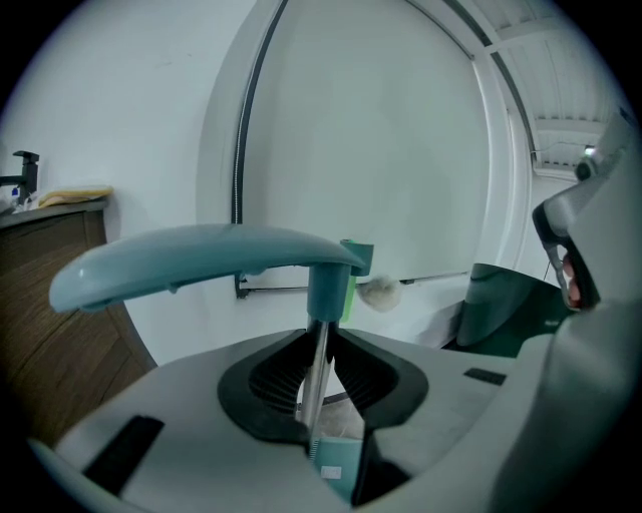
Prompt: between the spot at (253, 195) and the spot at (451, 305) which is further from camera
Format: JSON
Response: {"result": "spot at (451, 305)"}

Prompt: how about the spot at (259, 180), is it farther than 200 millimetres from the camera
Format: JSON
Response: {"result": true}

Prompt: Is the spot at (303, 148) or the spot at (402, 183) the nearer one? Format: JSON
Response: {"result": "spot at (303, 148)"}

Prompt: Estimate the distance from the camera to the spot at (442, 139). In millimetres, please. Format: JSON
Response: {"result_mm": 507}

